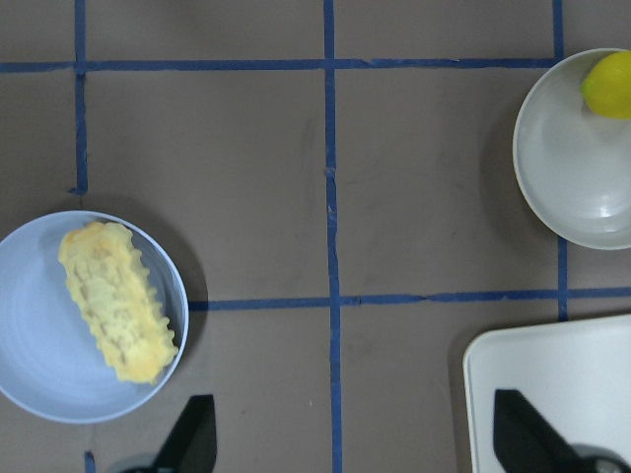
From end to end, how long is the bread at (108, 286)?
Probably 16 cm.
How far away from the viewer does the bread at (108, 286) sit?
Close to 40 cm.
